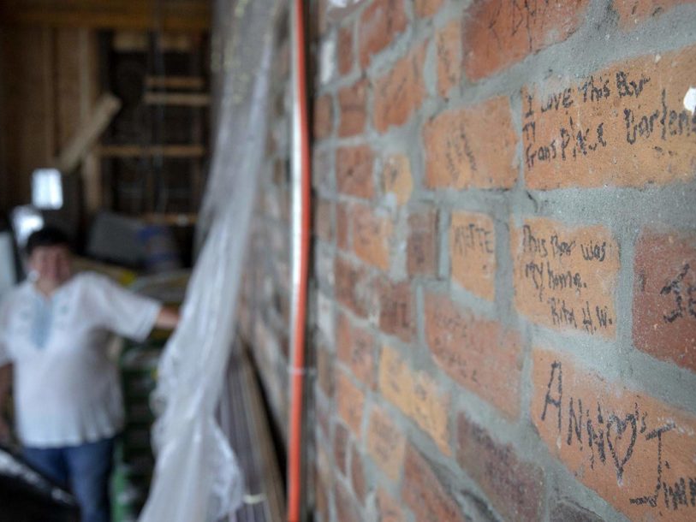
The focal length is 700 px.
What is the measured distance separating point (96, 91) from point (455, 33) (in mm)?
5136

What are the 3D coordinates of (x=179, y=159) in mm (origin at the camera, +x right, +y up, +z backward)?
(-1301, 783, -5394)

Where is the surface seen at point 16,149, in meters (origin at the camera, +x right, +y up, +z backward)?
(-2.44, 0.82, -5.17)

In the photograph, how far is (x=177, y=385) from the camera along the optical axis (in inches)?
65.2

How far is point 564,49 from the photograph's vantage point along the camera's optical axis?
476 millimetres

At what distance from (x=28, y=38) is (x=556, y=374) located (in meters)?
5.49

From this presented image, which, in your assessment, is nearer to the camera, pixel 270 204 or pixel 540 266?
pixel 540 266

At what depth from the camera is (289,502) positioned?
4.47 feet

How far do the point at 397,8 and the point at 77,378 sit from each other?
2.26 m

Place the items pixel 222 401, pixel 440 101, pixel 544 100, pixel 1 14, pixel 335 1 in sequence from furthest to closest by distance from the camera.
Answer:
pixel 1 14, pixel 222 401, pixel 335 1, pixel 440 101, pixel 544 100

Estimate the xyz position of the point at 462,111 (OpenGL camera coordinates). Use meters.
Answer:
(0.11, 0.14, -0.65)

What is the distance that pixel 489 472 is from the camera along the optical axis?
61 centimetres

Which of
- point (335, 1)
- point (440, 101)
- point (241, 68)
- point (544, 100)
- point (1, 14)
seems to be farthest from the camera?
point (1, 14)

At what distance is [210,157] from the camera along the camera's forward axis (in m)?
5.30

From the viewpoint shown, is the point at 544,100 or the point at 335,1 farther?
the point at 335,1

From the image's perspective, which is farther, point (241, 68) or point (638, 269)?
point (241, 68)

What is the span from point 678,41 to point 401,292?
50cm

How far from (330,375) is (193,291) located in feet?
2.42

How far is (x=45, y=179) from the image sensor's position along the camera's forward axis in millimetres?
5171

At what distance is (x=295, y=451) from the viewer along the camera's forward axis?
4.40ft

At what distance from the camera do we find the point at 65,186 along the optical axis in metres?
5.16

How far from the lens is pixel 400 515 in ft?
2.73

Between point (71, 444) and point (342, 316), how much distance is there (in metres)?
2.04
